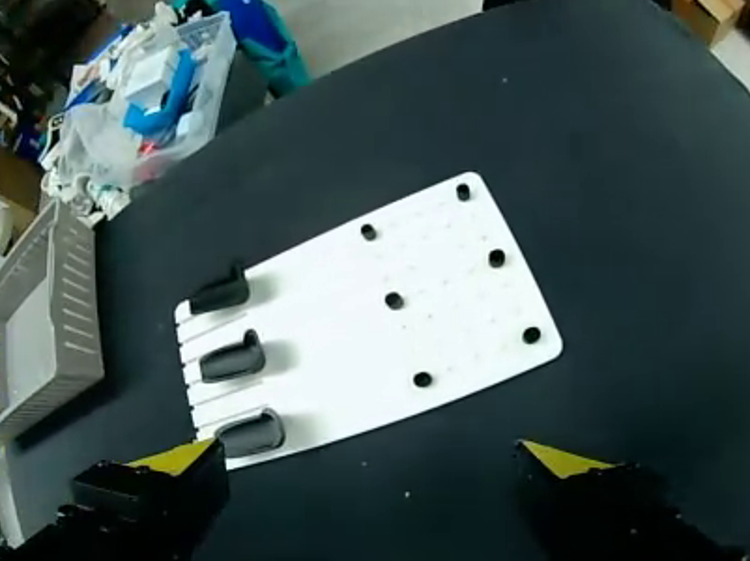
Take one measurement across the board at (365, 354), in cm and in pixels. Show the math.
Real span ~ 15.8 cm
Edge pixels: (316, 238), (394, 421)
Span in pixels = sqrt((394 - 316)**2 + (421 - 238)**2) = 199 px
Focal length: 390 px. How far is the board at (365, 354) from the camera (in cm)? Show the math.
Depth = focal length * real span / span in pixels = 390 * 15.8 / 199 = 31.0 cm
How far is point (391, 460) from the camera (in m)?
0.268
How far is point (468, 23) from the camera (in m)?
0.362
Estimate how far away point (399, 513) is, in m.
0.257
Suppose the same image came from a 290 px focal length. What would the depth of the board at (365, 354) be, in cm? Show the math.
Depth = focal length * real span / span in pixels = 290 * 15.8 / 199 = 23.0 cm
